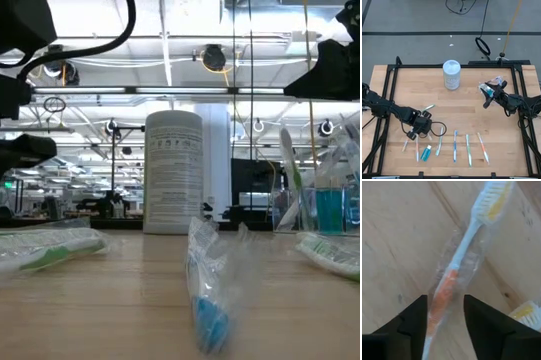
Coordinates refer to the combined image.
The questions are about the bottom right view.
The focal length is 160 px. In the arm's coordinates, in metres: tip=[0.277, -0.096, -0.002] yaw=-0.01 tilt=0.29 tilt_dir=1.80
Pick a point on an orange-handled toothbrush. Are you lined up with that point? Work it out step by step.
Orange-handled toothbrush: pixel (454, 274)
Where the gripper would land: (444, 297)
Gap right in the picture ≈ 0.007 m
Gap up in the picture ≈ 0.017 m
Picture right, in the arm's axes = (cos(yaw), sin(yaw)) = (cos(-0.01), sin(-0.01)) = (1.000, -0.010)
Picture up, in the arm's axes = (-sin(yaw), cos(yaw)) = (0.010, 1.000)
Move = gap right × picture right + gap up × picture up = 0.007 × (1.000, -0.010) + 0.017 × (0.010, 1.000) = (0.007, 0.017) m
Target = tip + move = (0.277, -0.096) + (0.007, 0.017) = (0.284, -0.079) m
Distance to move = √(0.007² + 0.017²) = 0.018 m
Lined up (within 0.02 m)? 0.018 < 0.02, so yes
